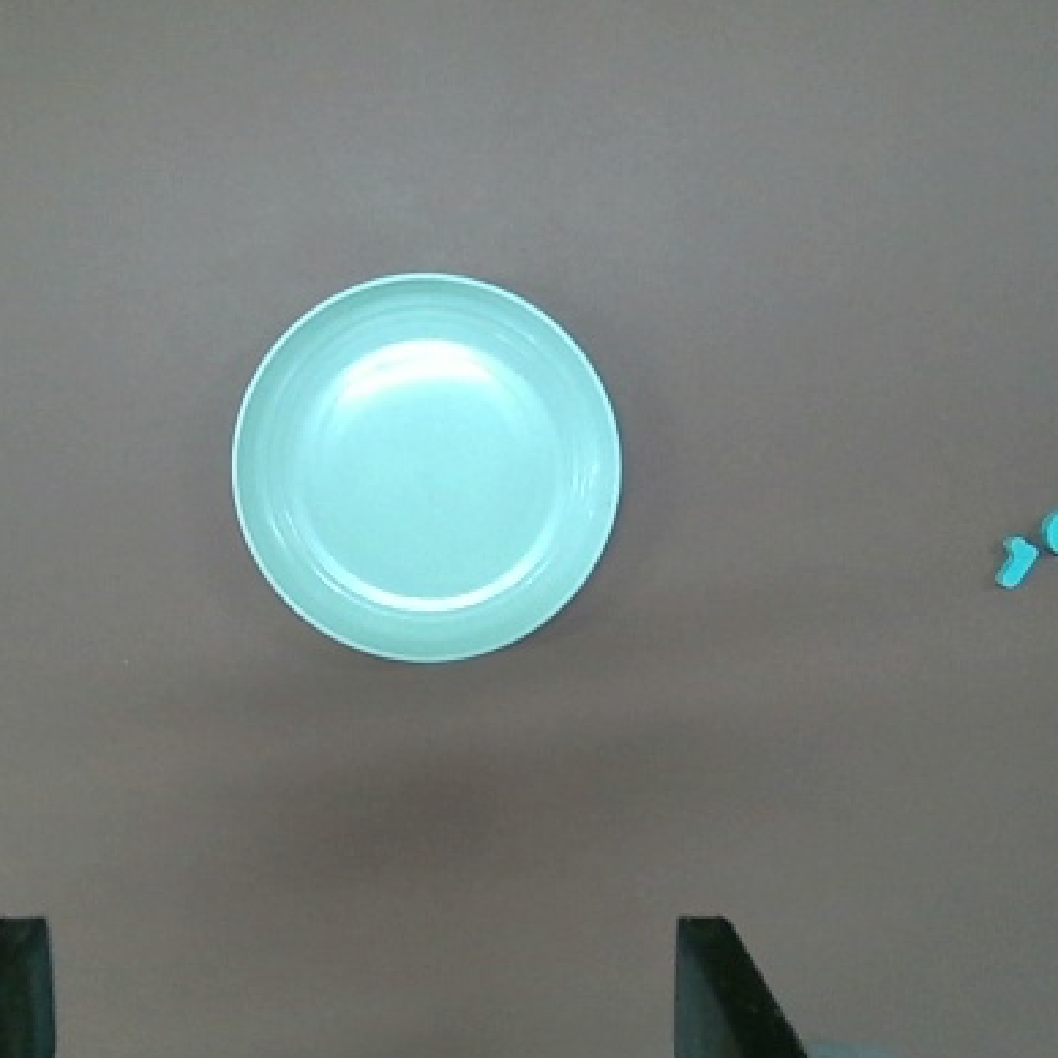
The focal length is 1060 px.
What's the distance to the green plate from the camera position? 21.9 inches.
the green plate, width 7.8 inches.
